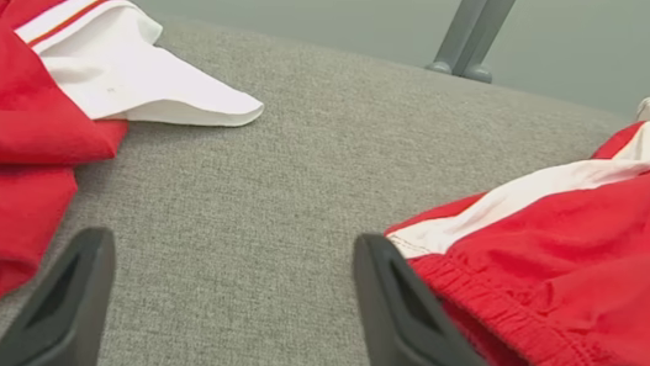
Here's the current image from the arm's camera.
- What's the camera depth reading for the point at (215, 269)? Round it. Tell me briefly.
- Approximately 9 inches.
- Is it the point at (244, 138) or the point at (239, 215) that's farther from the camera? Tell me briefly.
- The point at (244, 138).
- What's the camera depth reading for the point at (190, 197)? Round it. Tell me briefly.
- Estimated at 10 inches.
- Can you tell how far the point at (153, 84) is from the camera? Round it. Tell me briefly.
- Roughly 11 inches from the viewpoint.
- How far from the camera would you say the point at (534, 314) is? Round it. Tell me briefly.
- 8 inches.
- Find the depth of the point at (52, 116). Round it. Answer in a sentence.
- It's 9 inches away.
- How far apart are the point at (190, 197) and the point at (534, 314) in real space, point to point? Round it. Tell me briefly.
- Roughly 6 inches in a straight line.
